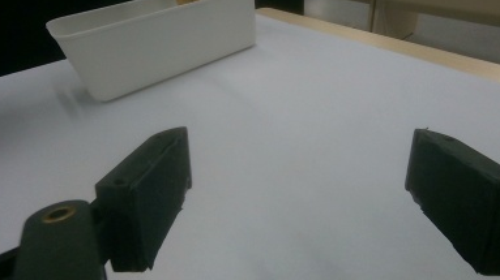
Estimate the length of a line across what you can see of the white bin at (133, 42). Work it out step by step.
Actual span ≈ 25.4 cm
Opposite edges: (71, 61), (253, 19)
Apparent span = √((253 - 71)² + (61 - 19)²) = 187 px
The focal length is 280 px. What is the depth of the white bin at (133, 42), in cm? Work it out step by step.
Depth = focal length · actual span / apparent span = 280 · 25.4 / 187 = 38.0 cm
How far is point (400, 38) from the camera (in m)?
2.022
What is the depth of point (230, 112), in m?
0.334
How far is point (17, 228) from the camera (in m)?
0.227
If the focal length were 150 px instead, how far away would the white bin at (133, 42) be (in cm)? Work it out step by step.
Depth = focal length · actual span / apparent span = 150 · 25.4 / 187 = 20.4 cm
